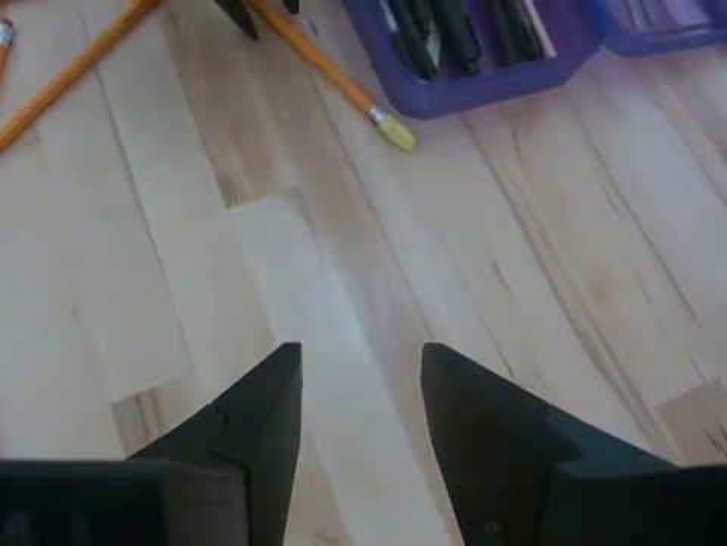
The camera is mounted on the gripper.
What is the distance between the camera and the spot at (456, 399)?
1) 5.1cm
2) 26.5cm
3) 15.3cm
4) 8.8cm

4

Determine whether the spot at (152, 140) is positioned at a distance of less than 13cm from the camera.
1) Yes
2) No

2

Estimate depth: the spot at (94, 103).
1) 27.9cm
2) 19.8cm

1

